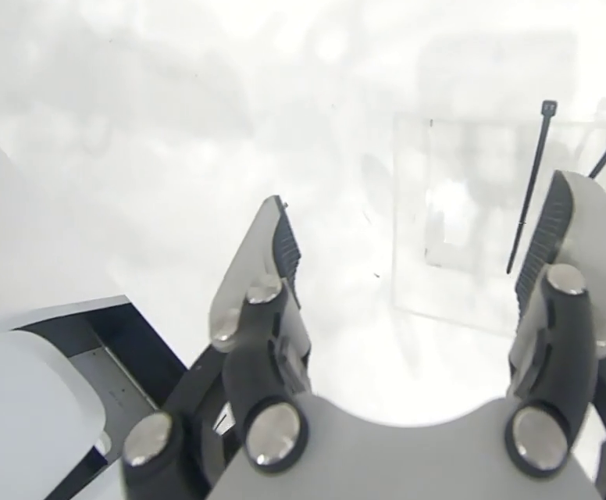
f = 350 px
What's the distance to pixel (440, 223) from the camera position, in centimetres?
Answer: 17.7 centimetres
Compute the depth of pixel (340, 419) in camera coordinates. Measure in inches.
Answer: 2.6 inches
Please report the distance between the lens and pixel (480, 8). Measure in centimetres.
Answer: 12.3 centimetres
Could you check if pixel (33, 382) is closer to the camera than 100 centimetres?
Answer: Yes
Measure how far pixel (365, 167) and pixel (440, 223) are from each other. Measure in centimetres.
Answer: 5.3 centimetres
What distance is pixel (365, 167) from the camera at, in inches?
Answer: 7.5 inches
